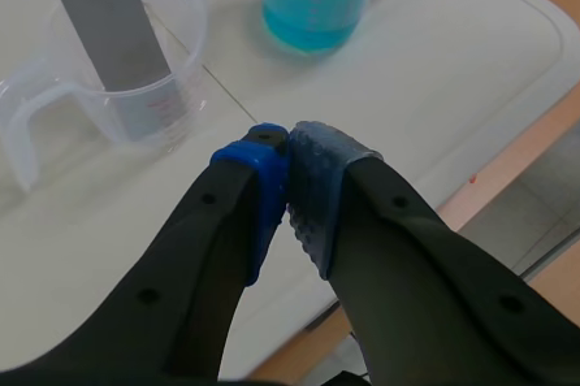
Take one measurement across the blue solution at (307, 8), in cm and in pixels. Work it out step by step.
Physical span ≈ 6.9 cm
Opposite edges: (265, 1), (358, 18)
Span in pixels = sqrt((358 - 265)^2 + (18 - 1)^2) = 95 px
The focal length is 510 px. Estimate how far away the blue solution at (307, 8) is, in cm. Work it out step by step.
Distance = focal length * physical span / span in pixels = 510 * 6.9 / 95 = 37.0 cm
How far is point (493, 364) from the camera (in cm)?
6.1
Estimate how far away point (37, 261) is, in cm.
30.2
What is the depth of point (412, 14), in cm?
41.5
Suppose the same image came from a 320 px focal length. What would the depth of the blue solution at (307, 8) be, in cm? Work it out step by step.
Distance = focal length * physical span / span in pixels = 320 * 6.9 / 95 = 23.2 cm
